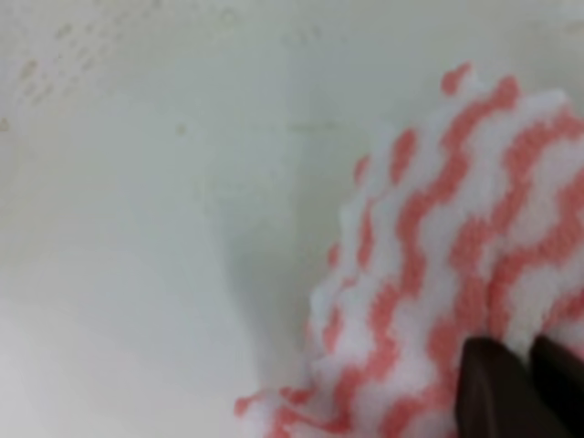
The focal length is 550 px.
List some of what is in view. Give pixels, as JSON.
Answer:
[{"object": "rag", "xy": [456, 275]}]

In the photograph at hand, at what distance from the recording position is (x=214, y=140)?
16.9 centimetres

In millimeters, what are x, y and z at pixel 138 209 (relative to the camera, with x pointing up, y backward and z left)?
(8, -170, 44)

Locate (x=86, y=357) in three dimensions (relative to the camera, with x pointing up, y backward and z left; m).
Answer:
(-0.037, -0.169, 0.059)

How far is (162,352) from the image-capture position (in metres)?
0.166

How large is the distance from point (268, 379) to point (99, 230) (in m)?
0.069

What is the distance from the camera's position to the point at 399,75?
16.3cm

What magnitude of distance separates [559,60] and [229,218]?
10.4 centimetres

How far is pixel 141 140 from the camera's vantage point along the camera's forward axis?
17.2 centimetres

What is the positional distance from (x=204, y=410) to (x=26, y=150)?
98mm

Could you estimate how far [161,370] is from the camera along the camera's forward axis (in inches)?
6.51

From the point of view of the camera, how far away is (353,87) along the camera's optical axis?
165 millimetres

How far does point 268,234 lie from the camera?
0.164 metres

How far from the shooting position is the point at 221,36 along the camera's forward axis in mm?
171

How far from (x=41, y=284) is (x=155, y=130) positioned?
0.059 meters
